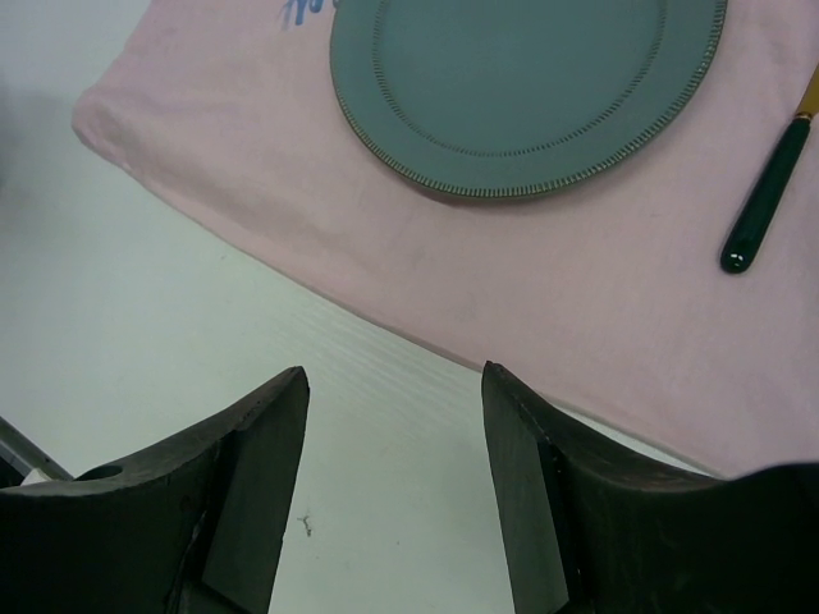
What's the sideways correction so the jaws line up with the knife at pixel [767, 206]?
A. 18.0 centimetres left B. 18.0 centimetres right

B

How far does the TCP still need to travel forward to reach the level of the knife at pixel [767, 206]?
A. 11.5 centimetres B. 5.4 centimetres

A

